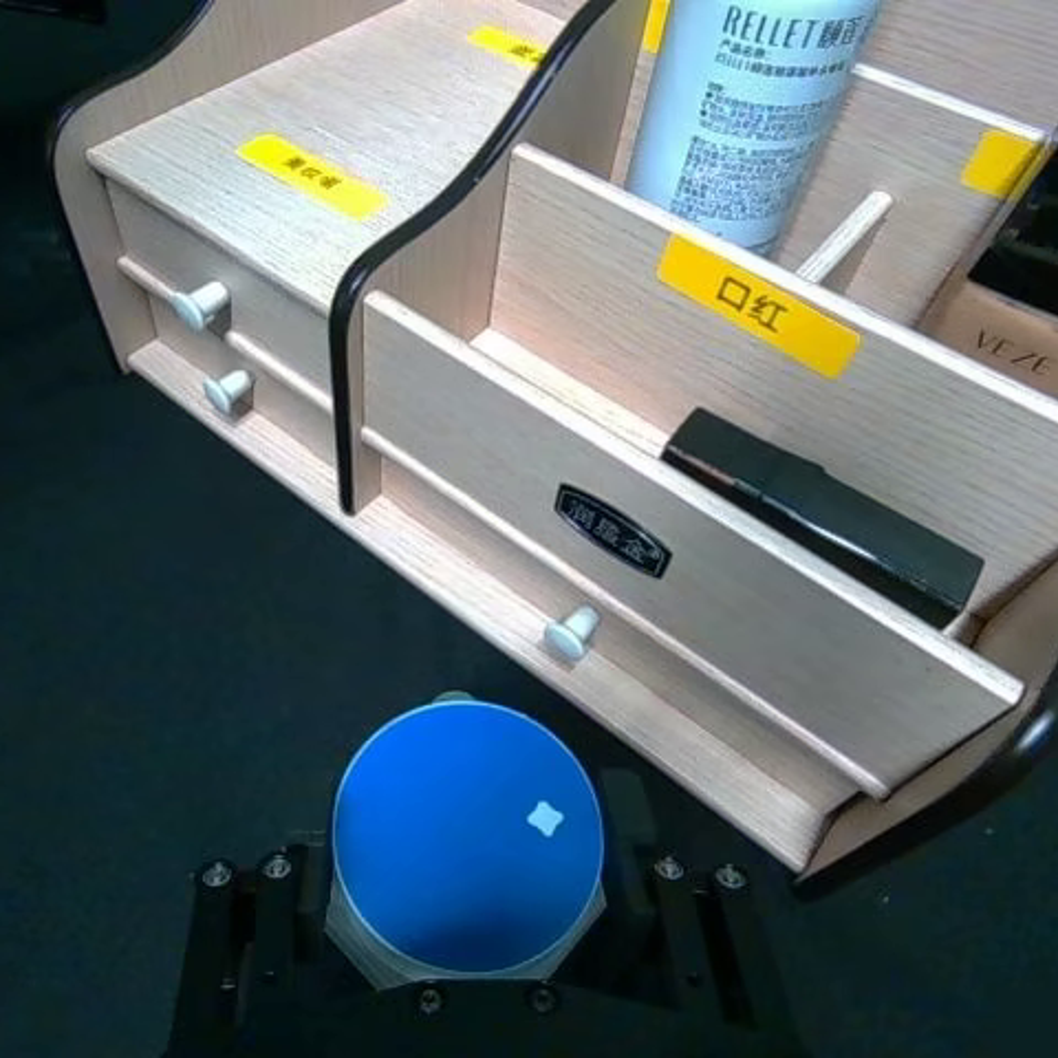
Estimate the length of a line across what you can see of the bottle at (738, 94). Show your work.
Real size: about 4.3 cm
Endpoints: (658, 62), (828, 130)
Size in pixels = sqrt((828 - 658)^2 + (130 - 62)^2) = 183 px
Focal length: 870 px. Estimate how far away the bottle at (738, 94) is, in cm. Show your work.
Depth = focal length * real size / size in pixels = 870 * 4.3 / 183 = 20.4 cm
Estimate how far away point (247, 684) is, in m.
0.25
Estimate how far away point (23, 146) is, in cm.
39.9
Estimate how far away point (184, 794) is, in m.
0.23
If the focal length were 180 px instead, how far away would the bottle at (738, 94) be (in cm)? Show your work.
Depth = focal length * real size / size in pixels = 180 * 4.3 / 183 = 4.2 cm
